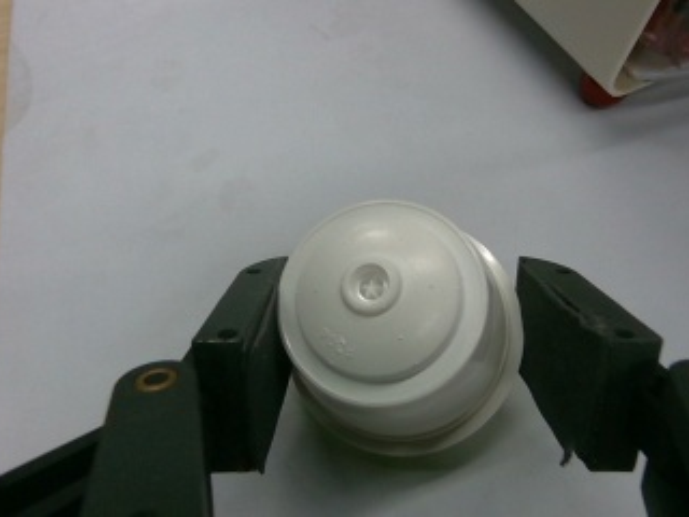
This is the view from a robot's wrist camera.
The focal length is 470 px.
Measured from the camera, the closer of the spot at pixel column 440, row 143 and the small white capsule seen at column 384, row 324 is the small white capsule seen at column 384, row 324.
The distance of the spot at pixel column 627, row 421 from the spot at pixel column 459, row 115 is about 12.3 cm.
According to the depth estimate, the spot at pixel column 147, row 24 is 20.0 cm from the camera.
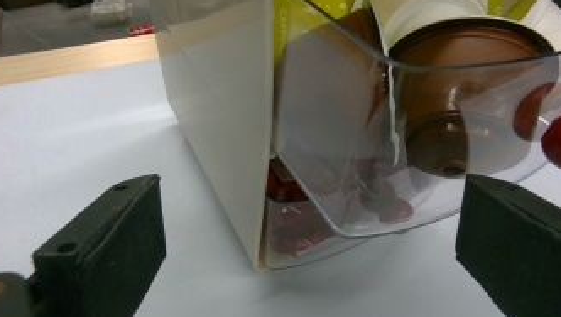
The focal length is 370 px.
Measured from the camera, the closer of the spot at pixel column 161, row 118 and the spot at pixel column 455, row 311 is the spot at pixel column 455, row 311.
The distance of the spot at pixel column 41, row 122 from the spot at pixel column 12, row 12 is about 201.2 cm.
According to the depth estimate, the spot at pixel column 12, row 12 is 180.5 cm from the camera.
